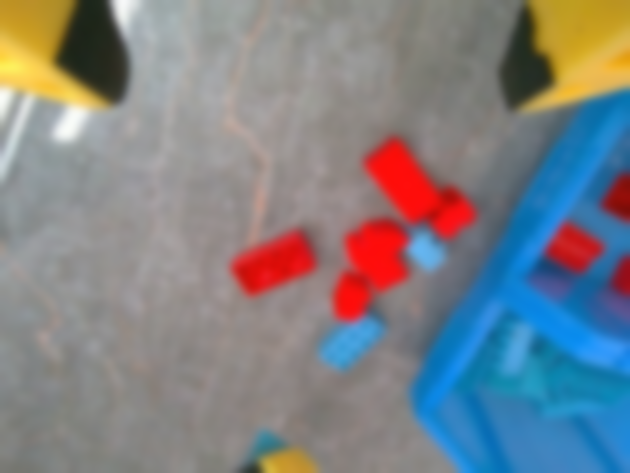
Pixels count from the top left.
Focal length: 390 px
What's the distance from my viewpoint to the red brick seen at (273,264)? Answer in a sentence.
The z-distance from the camera to the red brick seen at (273,264) is 324 millimeters.

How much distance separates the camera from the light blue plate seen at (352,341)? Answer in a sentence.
The light blue plate seen at (352,341) is at a depth of 356 millimeters.

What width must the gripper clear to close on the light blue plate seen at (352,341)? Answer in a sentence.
The light blue plate seen at (352,341) has a width of 36 millimeters.

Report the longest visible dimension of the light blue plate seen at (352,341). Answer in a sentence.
The true length of the light blue plate seen at (352,341), not its pixel size, is 68 millimeters.

